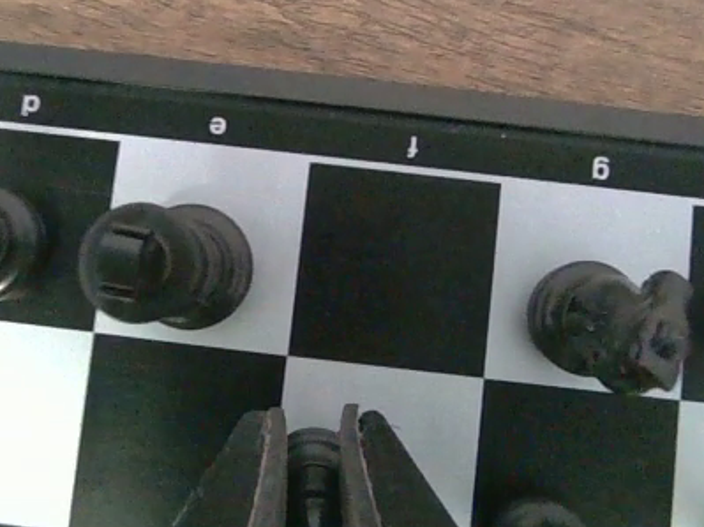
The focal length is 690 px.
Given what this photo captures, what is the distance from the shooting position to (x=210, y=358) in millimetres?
111

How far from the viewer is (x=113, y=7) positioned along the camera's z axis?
12.7 cm

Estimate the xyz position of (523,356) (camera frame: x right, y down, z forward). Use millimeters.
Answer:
(27, 15, 114)

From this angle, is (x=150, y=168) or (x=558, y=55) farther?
(x=558, y=55)

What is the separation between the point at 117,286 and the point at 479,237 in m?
0.063

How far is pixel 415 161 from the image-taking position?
113 mm

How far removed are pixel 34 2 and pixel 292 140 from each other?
62 mm

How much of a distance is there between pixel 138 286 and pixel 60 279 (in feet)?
0.156

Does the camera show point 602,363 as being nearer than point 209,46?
Yes

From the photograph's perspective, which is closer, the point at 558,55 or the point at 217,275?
the point at 217,275

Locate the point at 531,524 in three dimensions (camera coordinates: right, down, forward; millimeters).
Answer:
(27, 39, 108)

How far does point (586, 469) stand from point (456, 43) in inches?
3.09

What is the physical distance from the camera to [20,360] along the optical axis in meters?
0.109

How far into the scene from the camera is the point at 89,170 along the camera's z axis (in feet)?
0.361

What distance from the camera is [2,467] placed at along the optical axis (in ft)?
0.357

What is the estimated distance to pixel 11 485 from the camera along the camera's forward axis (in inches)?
4.29

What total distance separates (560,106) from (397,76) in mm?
31

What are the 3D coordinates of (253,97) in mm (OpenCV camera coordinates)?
(-16, -28, 112)

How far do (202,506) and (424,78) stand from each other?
0.299ft

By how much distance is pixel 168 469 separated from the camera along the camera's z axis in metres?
0.110

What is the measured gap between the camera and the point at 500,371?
114 mm
